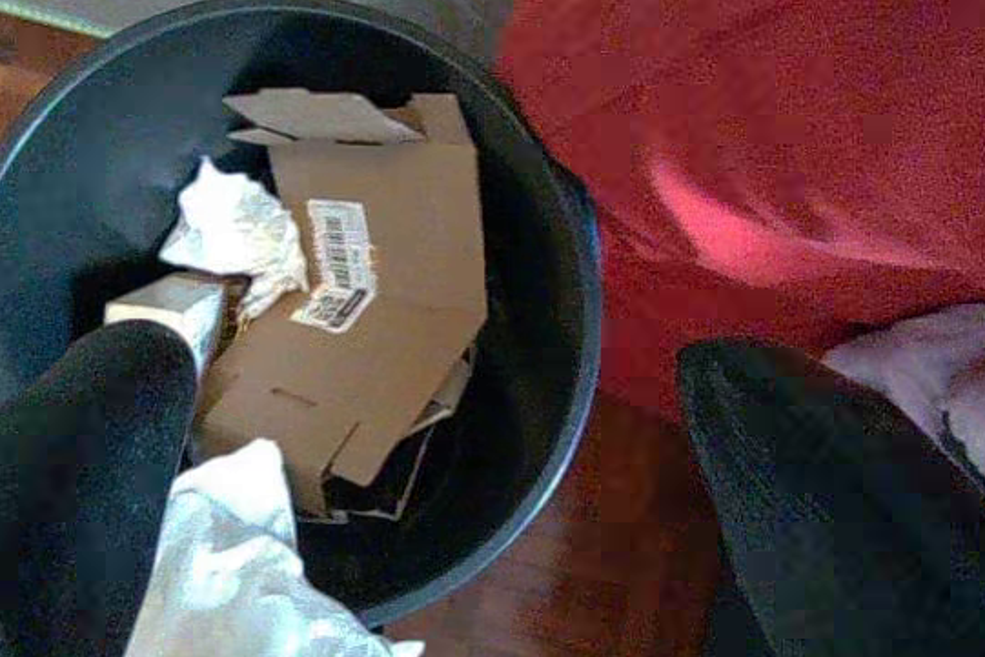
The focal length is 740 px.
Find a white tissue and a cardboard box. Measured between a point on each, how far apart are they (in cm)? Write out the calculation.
White tissue: at (233, 228), depth ≈ 46.7 cm
Cardboard box: at (330, 377), depth ≈ 42.0 cm
Offset across the image ≈ 11.3 cm
Depth offset = 46.7 − 42.0 = 4.7 cm
Total distance = √(offset across the image² + depth offset²) = √(11.3² + 4.7²) = 12.2 cm
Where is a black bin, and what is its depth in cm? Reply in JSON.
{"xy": [71, 204], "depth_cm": 37.1}
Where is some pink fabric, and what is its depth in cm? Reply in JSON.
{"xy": [763, 68], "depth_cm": 17.7}
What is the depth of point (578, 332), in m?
0.34
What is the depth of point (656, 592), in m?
0.61
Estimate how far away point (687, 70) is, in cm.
20.2
